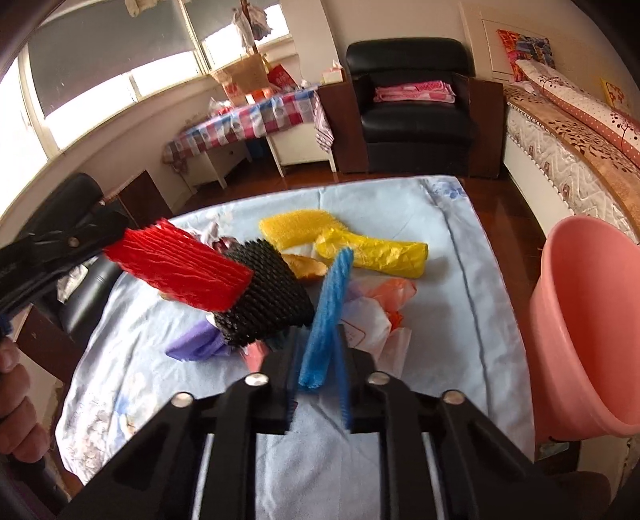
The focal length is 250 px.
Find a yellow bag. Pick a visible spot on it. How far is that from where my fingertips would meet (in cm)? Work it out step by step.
Where the fingertips would meet: at (320, 339), depth ≈ 12.9 cm
Yellow bag: at (399, 259), depth ≈ 18.6 cm
Forward = object depth − fingertip depth = 18.6 − 12.9 = 5.7 cm
Right of the fingertips ≈ 6.2 cm
Down from the fingertips ≈ -4.7 cm
Distance = √(forward² + right² + down²) = √(5.7² + 6.2² + (-4.7)²) = 9.6 cm
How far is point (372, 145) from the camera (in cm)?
111.5
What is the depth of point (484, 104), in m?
0.728
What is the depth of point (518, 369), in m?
0.115
